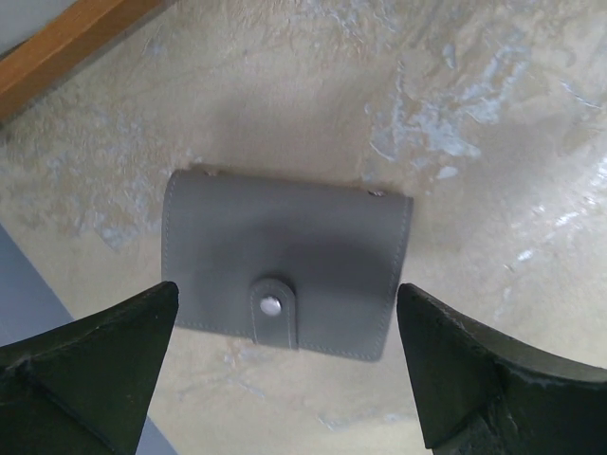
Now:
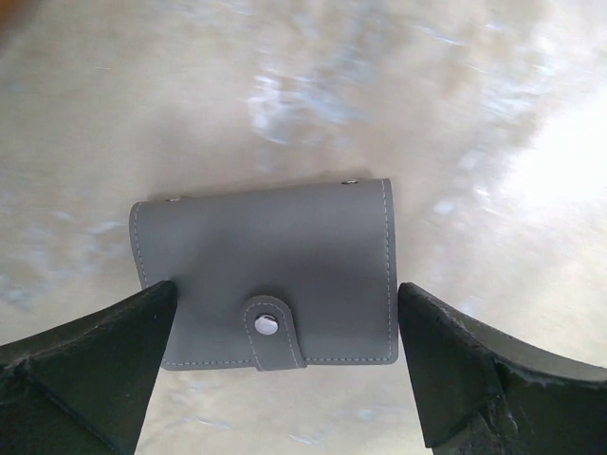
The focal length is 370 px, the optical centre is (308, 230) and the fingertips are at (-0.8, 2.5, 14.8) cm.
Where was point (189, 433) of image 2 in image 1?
[228, 392]
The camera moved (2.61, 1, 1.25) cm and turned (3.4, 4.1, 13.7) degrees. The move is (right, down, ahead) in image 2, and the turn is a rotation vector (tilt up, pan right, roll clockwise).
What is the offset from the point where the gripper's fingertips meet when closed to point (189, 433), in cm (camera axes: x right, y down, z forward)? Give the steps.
Same point in image 1: (228, 392)
Lens distortion: small
Without the rotation = (228, 392) rotated by (-3.4, -4.1, -13.7) degrees = (243, 440)
Shift in x = 243 − 189 = 54 px
Pixels from centre = 243 − 308 = -65 px
Depth = (focal length × move right − pixels from centre × move ahead) ÷ shift = (370 × 2.61 − (-65) × 1.25) ÷ 54 = (965.7 − (-81.25)) ÷ 54 = 1046.95 ÷ 54 = 19.4 cm
Right of the camera ≈ -6.3 cm
Down from the camera ≈ 10.8 cm
From the fingertips = (right, down, depth) − fingertips = (-6.3, 10.8, 19.4) − (-0.8, 2.5, 14.8) = (-5.5, 8.3, 4.6) cm
Between the fingers? no
